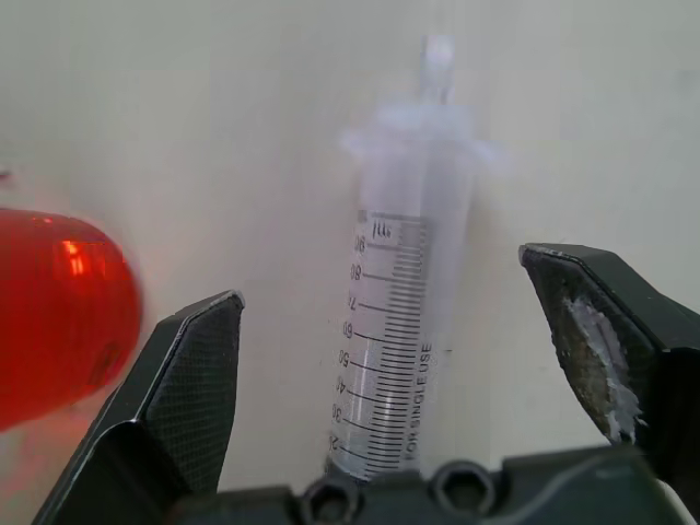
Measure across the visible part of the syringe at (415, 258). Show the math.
True size ~ 3.3 cm
Endpoints: (355, 255), (461, 262)
Size in the image = sqrt((461 - 355)**2 + (262 - 255)**2) = 106 px
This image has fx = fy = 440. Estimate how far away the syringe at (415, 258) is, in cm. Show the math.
Depth = focal length * true size / size in the image = 440 * 3.3 / 106 = 13.7 cm
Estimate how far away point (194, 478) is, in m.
0.07
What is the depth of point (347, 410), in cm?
13.3
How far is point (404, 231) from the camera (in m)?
0.12
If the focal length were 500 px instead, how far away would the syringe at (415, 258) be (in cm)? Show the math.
Depth = focal length * true size / size in the image = 500 * 3.3 / 106 = 15.6 cm
